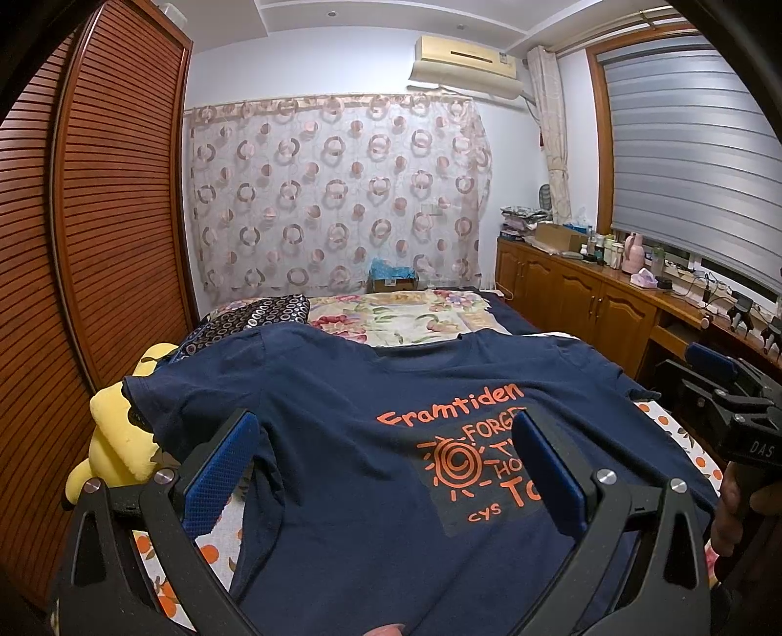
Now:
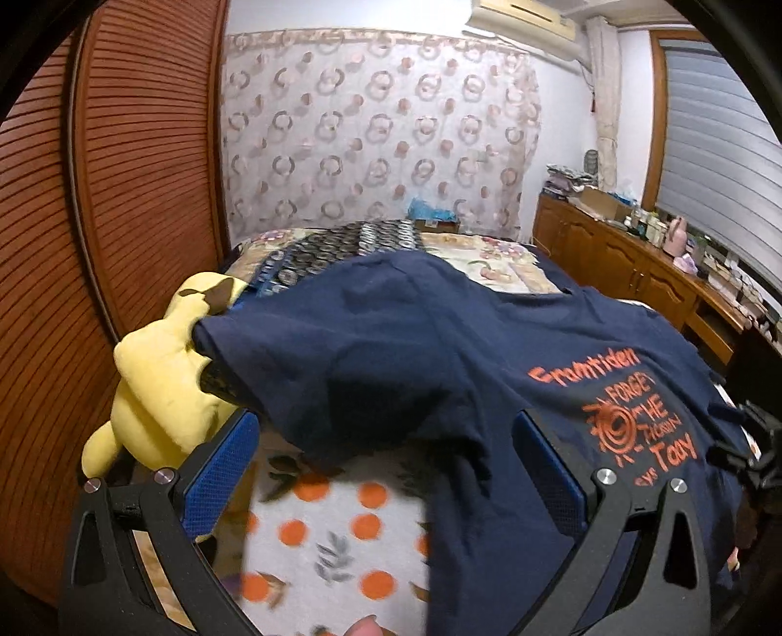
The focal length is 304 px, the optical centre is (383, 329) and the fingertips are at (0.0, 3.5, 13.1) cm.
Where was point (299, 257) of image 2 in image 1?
[207, 333]
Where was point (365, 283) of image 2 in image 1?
[236, 352]
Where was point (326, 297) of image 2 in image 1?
[210, 363]
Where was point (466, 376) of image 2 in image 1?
[273, 419]
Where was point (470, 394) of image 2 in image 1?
[272, 429]
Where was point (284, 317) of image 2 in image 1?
[177, 377]
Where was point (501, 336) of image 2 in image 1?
[362, 387]
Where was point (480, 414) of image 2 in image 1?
[285, 450]
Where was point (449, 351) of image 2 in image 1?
[262, 398]
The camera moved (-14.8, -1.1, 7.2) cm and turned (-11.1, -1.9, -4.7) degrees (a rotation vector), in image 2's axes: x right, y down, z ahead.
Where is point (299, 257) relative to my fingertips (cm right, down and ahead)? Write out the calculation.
Same point in image 1: (207, 333)
Lens distortion: too large to triangulate
Depth by eye ~ 31.7 cm
Right of the camera ~ -9.2 cm
Down from the camera ~ -7.9 cm
From the fingertips = (right, down, depth) - fingertips = (-9.2, -7.9, 31.7) - (0.0, 3.5, 13.1) = (-9.2, -11.4, 18.6) cm
Between the fingers? no
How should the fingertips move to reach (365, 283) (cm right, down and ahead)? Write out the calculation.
Same point in image 1: (236, 352)
Lens distortion: too large to triangulate
Depth by eye ~ 26.3 cm
Right of the camera = (x - centre x) * depth / focal length = (365 - 383) * 26.3 / 304 = -1.6 cm
Down from the camera = (y - centre y) * depth / focal length = (283 - 329) * 26.3 / 304 = -4.0 cm
From the fingertips = (right, down, depth) - fingertips = (-1.6, -4.0, 26.3) - (0.0, 3.5, 13.1) = (-1.6, -7.5, 13.2) cm
Between the fingers? no
